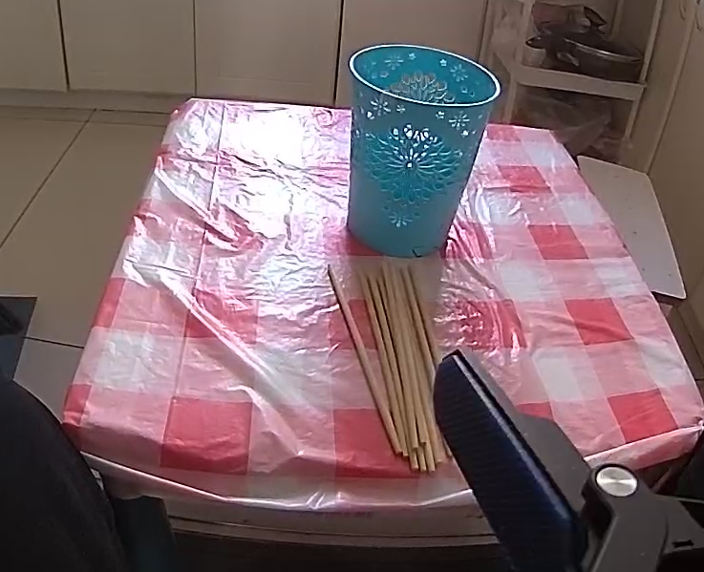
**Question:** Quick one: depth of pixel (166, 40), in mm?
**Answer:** Around 1356 millimeters.

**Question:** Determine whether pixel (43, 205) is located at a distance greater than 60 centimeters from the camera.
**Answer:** Yes.

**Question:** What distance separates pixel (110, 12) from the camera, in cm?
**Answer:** Around 128.3 centimeters.

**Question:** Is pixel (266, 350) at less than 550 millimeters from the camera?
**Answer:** Yes.

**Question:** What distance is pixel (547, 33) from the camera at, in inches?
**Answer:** Around 47.1 inches.

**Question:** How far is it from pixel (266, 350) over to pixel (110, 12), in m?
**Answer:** Around 1.247 meters.

